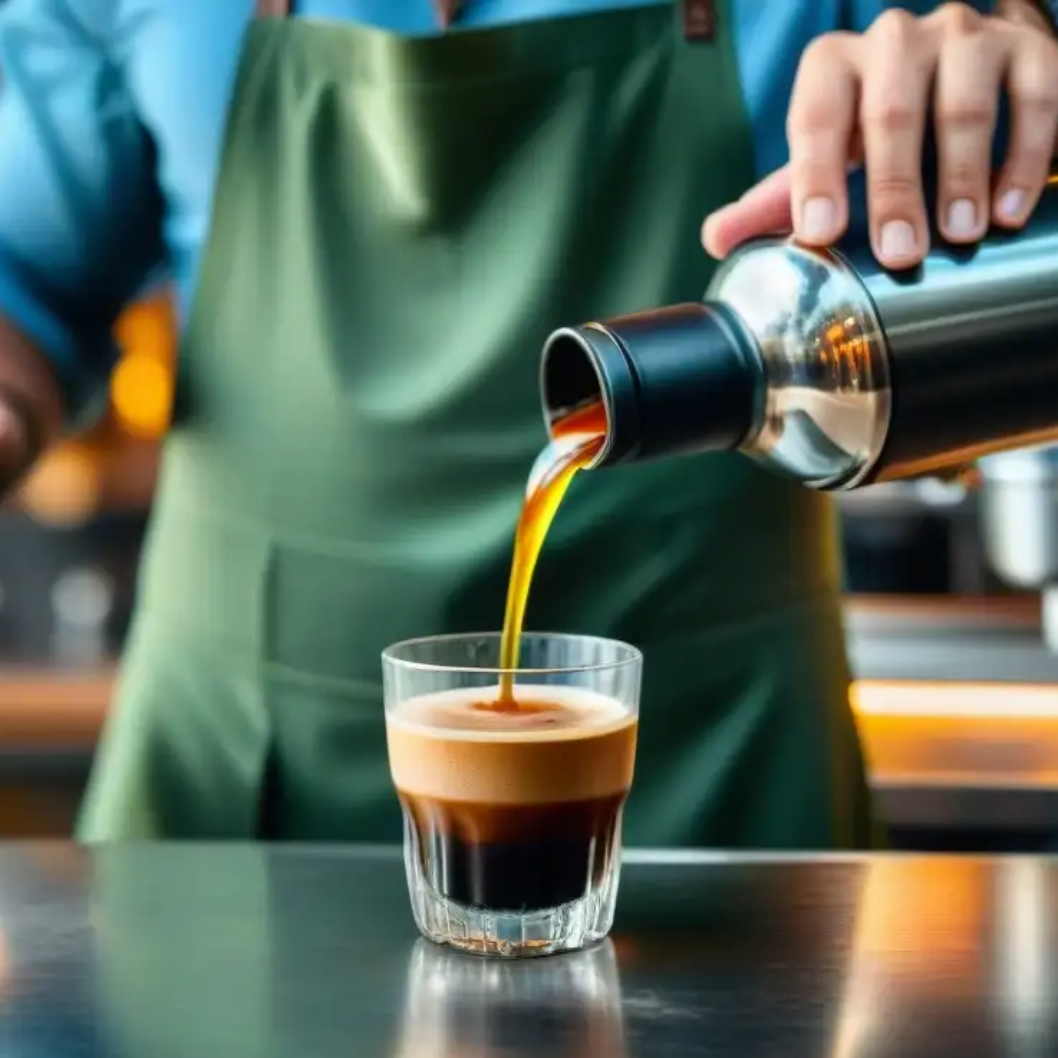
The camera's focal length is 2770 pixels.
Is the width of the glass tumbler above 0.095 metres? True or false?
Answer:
False.
